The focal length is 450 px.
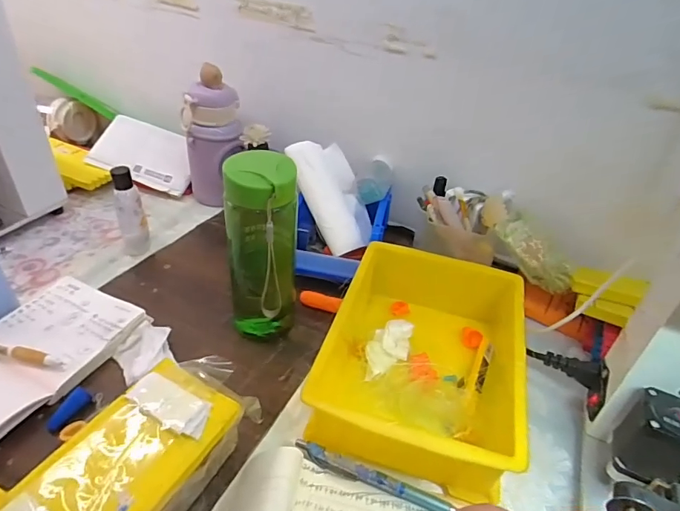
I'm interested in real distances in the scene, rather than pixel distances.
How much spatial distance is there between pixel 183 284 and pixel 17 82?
322 mm

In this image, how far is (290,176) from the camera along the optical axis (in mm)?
408

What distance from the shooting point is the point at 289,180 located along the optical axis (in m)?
0.406

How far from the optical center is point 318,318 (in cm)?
53.3

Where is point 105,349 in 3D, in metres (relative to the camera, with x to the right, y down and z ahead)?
(-0.243, 0.098, 0.470)

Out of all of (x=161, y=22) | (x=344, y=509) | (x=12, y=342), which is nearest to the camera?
(x=344, y=509)

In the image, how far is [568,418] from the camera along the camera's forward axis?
0.442m

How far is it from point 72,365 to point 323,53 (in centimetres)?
59.6

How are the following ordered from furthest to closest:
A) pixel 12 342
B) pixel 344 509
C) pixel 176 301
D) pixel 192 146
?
pixel 192 146 > pixel 176 301 > pixel 12 342 > pixel 344 509

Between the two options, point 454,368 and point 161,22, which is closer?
point 454,368

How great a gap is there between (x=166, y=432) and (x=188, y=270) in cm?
31.1

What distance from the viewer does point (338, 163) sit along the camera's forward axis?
61.1 centimetres

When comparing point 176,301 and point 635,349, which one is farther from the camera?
point 176,301

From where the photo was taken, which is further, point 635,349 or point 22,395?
point 22,395

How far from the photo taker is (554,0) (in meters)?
0.570

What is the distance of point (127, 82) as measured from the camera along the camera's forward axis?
2.674 ft

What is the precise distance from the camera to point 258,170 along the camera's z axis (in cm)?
40.1

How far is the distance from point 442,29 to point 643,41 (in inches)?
11.89

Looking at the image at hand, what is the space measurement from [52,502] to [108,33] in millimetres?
771

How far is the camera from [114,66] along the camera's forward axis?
0.805 m

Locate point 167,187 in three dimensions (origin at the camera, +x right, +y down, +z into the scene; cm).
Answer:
(-27.7, -10.9, 72.4)

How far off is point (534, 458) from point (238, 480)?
10.35 inches

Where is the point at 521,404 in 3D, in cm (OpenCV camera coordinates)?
(15.0, 12.3, 37.4)
